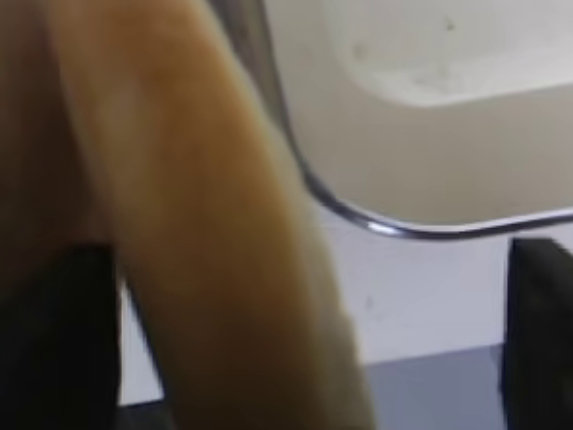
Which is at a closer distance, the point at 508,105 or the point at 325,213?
the point at 508,105

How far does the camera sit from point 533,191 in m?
0.16

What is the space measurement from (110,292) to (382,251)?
0.09m

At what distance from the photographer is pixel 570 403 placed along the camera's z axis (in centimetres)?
9.8

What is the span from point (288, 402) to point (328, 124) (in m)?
0.09

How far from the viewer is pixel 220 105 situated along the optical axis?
8.3 centimetres

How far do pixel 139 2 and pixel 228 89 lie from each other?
1.4cm

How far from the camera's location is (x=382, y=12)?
15.8 centimetres

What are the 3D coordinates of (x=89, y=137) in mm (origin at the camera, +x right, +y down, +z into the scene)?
(-18, -7, 88)

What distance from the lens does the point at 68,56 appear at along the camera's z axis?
91mm

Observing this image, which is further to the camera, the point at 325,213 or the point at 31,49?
the point at 325,213

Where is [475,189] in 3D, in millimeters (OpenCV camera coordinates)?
(32, -4, 161)

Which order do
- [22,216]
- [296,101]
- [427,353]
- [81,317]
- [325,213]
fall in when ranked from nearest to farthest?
[81,317] < [22,216] < [296,101] < [325,213] < [427,353]

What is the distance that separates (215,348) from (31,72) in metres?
0.07

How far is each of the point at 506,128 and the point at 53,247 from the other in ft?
0.27

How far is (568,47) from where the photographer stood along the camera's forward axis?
0.539ft

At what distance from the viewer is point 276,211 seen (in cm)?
8.1

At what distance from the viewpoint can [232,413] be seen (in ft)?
0.27

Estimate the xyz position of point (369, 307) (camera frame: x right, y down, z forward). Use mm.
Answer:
(18, 20, 209)

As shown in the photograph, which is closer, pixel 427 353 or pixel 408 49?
pixel 408 49

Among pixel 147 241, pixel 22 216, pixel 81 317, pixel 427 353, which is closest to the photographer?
pixel 147 241

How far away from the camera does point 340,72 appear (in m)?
0.16

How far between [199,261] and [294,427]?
1.6cm
